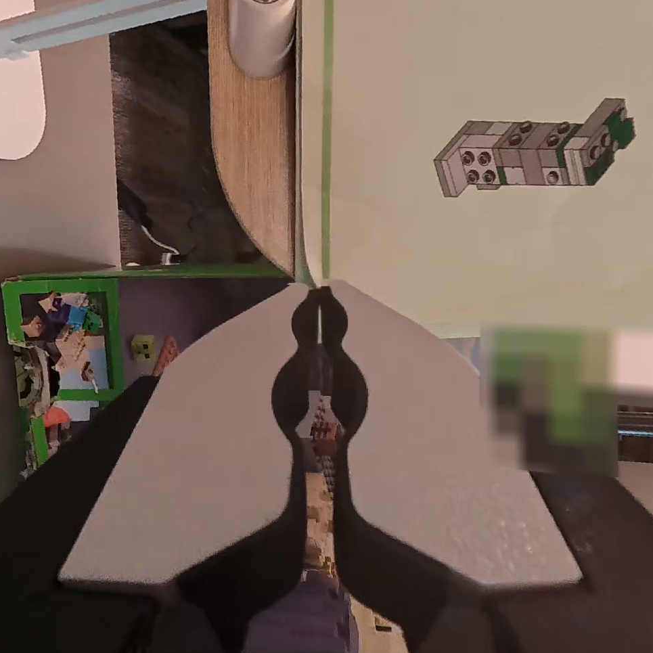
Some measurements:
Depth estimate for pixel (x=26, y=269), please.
27.5 cm
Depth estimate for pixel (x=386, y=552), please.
6.9 cm
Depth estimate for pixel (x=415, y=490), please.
7.5 cm
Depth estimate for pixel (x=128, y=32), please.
151.3 cm
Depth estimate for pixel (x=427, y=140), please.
14.0 cm
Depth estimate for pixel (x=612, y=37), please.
14.2 cm
